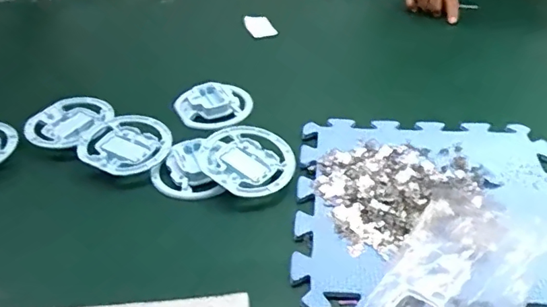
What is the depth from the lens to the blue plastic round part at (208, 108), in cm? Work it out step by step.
Edge pixels: (178, 115), (250, 95)
Actual span across the line of sight ~ 10.2 cm
Span in pixels = sqrt((250 - 178)**2 + (115 - 95)**2) = 75 px
Focal length ~ 530 px
Distance from the camera = focal length * actual span / span in pixels = 530 * 10.2 / 75 = 72.1 cm
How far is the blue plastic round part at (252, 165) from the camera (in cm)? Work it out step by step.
Edge pixels: (197, 161), (296, 161)
Actual span across the line of sight ~ 11.2 cm
Span in pixels = 296 - 197 = 99 px
Distance from the camera = focal length * actual span / span in pixels = 530 * 11.2 / 99 = 60.0 cm
